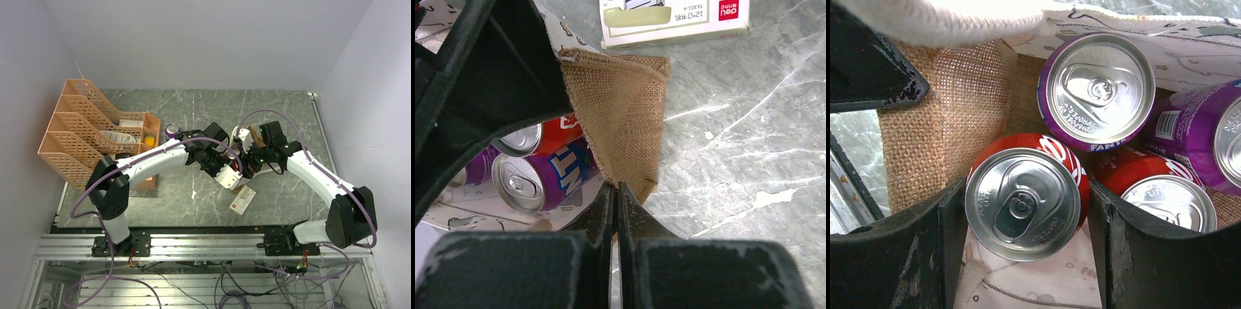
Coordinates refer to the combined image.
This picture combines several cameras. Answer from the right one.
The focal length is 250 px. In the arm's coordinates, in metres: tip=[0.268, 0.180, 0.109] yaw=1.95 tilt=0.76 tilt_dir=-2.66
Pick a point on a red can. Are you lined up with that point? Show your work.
Red can: at (1023, 199)
Spot straight below the gripper: (1035, 181)
Gap right in the image ≈ -0.001 m
Gap up in the image ≈ -0.001 m
Image right, in the arm's axes = (cos(yaw), sin(yaw)) = (cos(1.95), sin(1.95)) = (-0.370, 0.929)
Image up, in the arm's axes = (-sin(yaw), cos(yaw)) = (-0.929, -0.370)
Move = gap right * image right + gap up * image up = -0.001 * (-0.370, 0.929) + (-0.001) * (-0.929, -0.370) = (0.001, -0.001) m
Goal = tip + move = (0.268, 0.180) + (0.001, -0.001) = (0.269, 0.179) m
Length of the move = sqrt(0.001^2 + (-0.001)^2) = 0.001 m
Lined up (within 0.02 m)? 0.001 < 0.02, so yes
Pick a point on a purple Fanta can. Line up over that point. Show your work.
Purple Fanta can: at (1097, 87)
Spot straight below the gripper: (1035, 181)
Gap right in the image ≈ 0.034 m
Gap up in the image ≈ 0.052 m
Image right, in the arm's axes = (cos(yaw), sin(yaw)) = (cos(1.95), sin(1.95)) = (-0.370, 0.929)
Image up, in the arm's axes = (-sin(yaw), cos(yaw)) = (-0.929, -0.370)
Move = gap right * image right + gap up * image up = 0.034 * (-0.370, 0.929) + 0.052 * (-0.929, -0.370) = (-0.061, 0.012) m
Goal = tip + move = (0.268, 0.180) + (-0.061, 0.012) = (0.207, 0.192) m
Length of the move = sqrt((-0.061)^2 + 0.012^2) = 0.062 m
Lined up before moving (within 0.02 m)? 0.062 >= 0.02, so no
